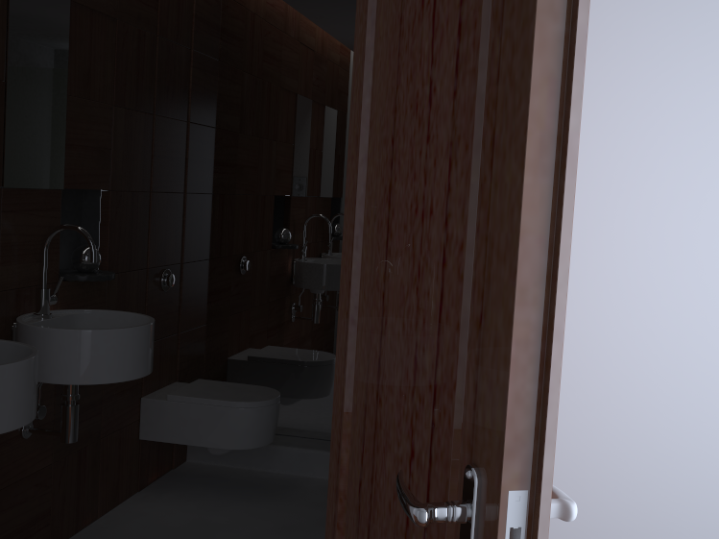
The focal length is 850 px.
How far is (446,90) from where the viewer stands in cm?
79

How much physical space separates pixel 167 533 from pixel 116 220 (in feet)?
3.94

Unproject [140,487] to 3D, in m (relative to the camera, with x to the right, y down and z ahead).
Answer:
(-0.93, 0.93, 3.69)

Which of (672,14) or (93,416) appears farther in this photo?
(93,416)

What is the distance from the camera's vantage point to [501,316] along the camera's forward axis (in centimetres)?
62

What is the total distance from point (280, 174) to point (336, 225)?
36 cm

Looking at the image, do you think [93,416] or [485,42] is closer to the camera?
[485,42]

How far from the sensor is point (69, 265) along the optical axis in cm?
325

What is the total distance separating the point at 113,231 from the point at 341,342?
2282 mm

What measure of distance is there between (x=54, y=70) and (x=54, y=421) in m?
1.19

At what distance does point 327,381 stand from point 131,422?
0.95m

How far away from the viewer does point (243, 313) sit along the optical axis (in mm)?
4168

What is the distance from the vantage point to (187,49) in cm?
378

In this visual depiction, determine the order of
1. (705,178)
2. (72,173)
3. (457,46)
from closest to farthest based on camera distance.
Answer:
(457,46), (705,178), (72,173)

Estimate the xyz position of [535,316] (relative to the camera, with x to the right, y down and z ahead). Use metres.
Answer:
(0.12, 0.03, 0.60)

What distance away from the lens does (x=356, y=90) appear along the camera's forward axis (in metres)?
1.19

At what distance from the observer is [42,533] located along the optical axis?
3.02m

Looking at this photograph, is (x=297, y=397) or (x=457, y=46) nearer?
(x=457, y=46)

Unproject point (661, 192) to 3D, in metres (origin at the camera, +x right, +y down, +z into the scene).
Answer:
(0.43, -0.11, 1.19)

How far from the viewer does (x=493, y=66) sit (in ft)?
2.14

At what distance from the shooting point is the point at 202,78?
3.93 metres

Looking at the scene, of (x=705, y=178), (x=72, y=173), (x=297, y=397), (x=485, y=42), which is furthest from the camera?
(x=297, y=397)

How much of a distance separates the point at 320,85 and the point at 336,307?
1.05 m
